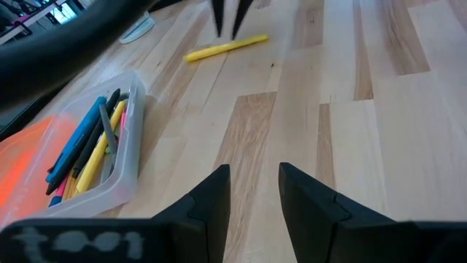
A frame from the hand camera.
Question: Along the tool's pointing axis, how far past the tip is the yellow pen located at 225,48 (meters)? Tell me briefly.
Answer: 0.281 m along the approach axis.

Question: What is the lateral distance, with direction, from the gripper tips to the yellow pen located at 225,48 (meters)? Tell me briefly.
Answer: From here, 0.026 m to the left.

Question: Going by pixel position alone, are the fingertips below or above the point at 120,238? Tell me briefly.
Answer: The fingertips appear above the point at 120,238 in the image.

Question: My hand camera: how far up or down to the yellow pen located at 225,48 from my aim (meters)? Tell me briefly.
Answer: Looks like 0.055 m up.

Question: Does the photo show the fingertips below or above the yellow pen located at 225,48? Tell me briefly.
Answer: In the photo, the fingertips are below the yellow pen located at 225,48.

